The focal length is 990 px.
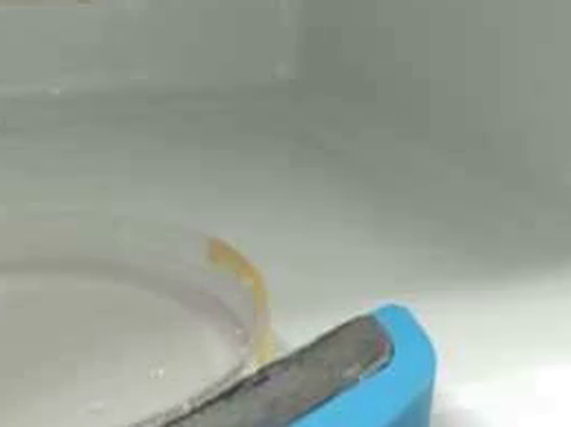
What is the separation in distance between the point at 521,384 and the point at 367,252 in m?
0.07

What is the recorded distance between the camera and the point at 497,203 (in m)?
0.30

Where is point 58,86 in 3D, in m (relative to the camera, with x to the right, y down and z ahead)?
(-0.088, -0.049, 0.381)

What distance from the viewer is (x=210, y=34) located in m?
0.39

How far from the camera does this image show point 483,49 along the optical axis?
31.2 centimetres

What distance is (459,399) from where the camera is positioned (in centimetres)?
20.6

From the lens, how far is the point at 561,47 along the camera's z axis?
0.913 feet

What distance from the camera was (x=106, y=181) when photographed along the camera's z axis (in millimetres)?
310

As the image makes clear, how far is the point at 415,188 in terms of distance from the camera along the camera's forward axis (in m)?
0.32

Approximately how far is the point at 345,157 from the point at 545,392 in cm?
14.6

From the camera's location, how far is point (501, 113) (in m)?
0.31

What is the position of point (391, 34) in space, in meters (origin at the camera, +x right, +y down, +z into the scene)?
(0.038, -0.064, 0.358)

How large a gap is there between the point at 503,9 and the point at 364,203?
2.79 inches

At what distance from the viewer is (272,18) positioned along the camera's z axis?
0.40 meters

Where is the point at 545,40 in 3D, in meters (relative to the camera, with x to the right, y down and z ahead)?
(0.073, -0.049, 0.284)
